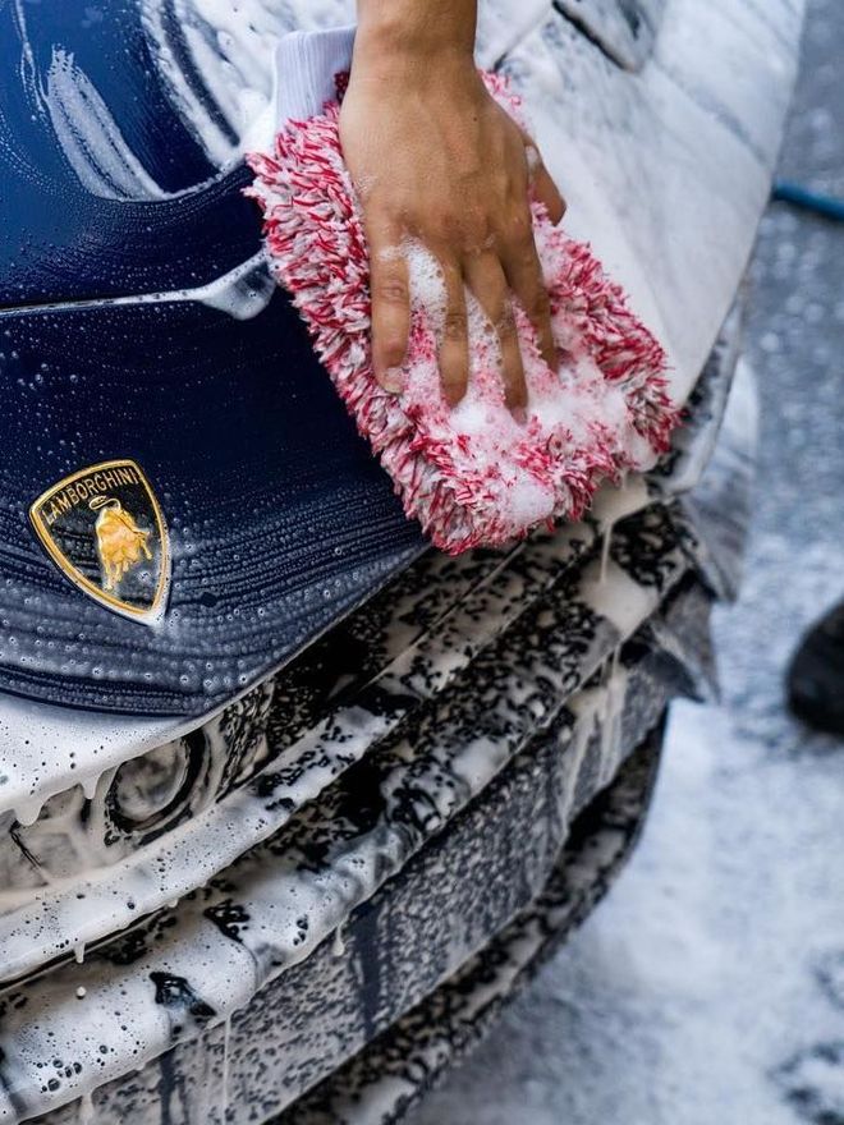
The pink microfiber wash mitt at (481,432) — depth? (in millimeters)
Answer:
Approximately 1158 millimeters.
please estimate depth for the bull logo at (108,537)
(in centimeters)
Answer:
The depth is 104.1 centimeters.
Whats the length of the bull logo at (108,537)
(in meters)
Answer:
0.075 meters end to end.
